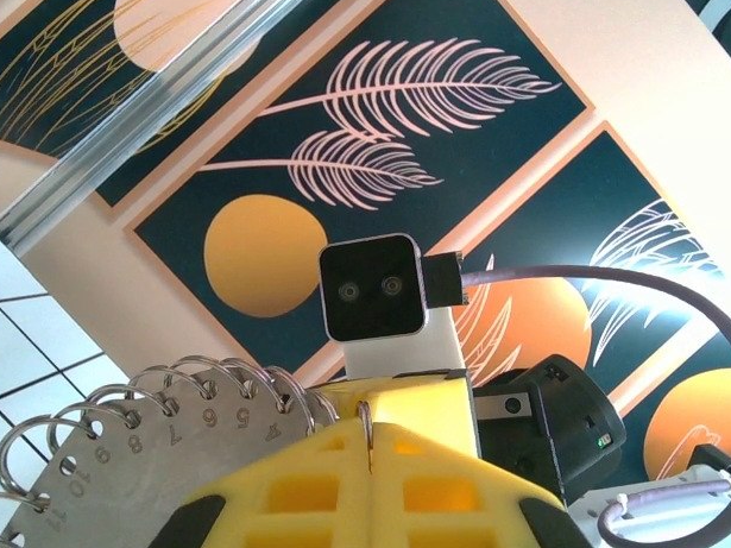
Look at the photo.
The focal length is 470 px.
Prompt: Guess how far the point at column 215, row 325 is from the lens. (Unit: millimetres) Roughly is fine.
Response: 683 mm.

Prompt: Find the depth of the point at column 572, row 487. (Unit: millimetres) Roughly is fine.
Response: 240 mm.

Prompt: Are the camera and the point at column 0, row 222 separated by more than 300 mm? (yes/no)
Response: Yes.

